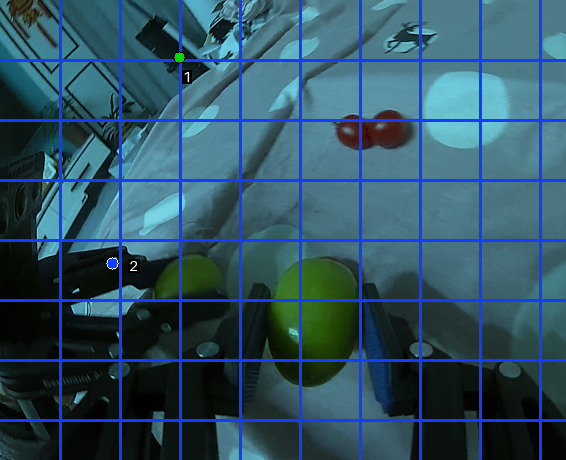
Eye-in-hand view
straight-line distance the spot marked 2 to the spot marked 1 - 1362 mm
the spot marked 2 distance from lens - 179 mm
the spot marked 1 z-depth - 1193 mm
